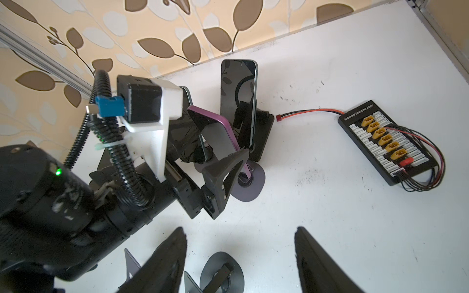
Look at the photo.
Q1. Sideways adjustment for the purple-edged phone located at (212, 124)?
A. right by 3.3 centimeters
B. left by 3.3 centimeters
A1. B. left by 3.3 centimeters

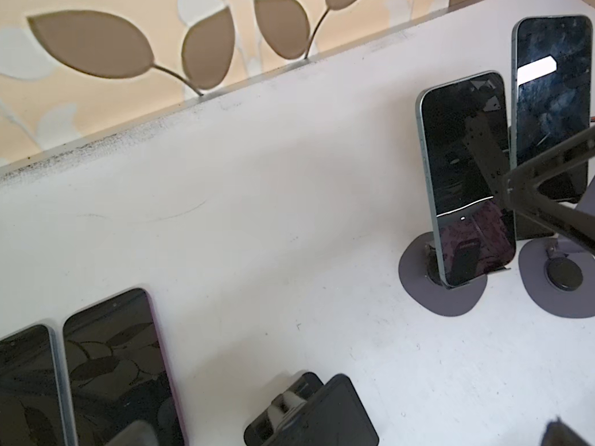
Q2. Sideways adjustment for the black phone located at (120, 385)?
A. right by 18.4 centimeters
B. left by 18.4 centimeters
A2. B. left by 18.4 centimeters

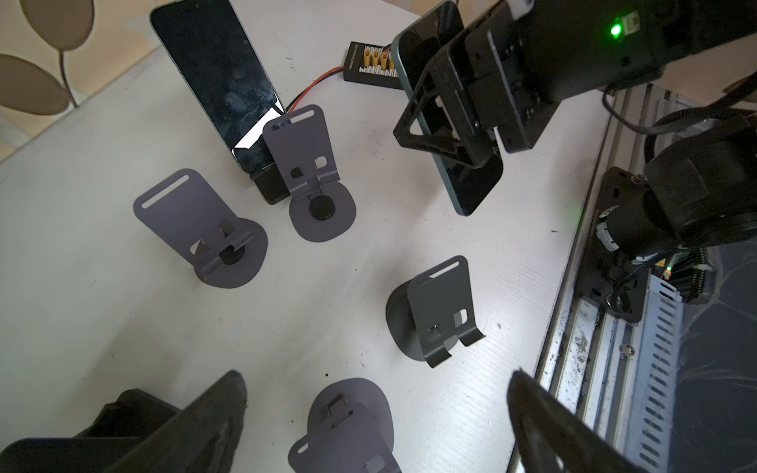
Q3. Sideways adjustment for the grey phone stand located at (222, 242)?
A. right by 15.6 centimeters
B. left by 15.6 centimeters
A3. B. left by 15.6 centimeters

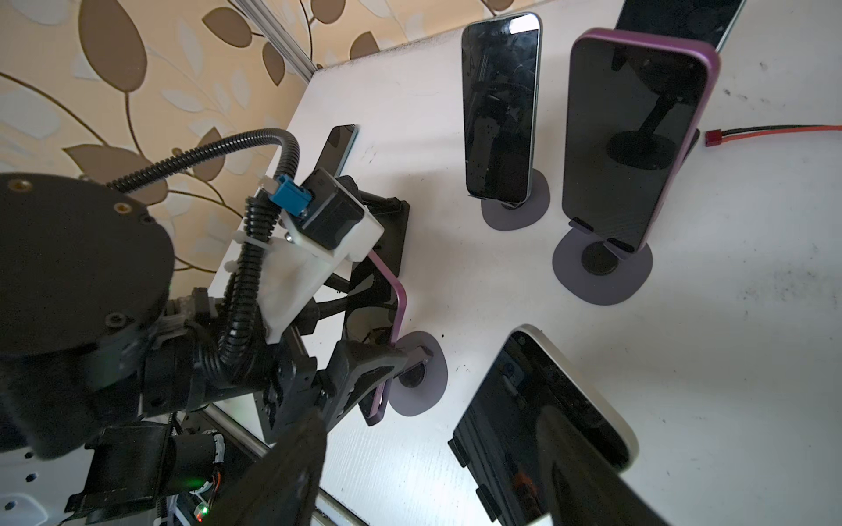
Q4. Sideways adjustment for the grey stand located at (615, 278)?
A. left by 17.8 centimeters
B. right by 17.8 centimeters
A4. B. right by 17.8 centimeters

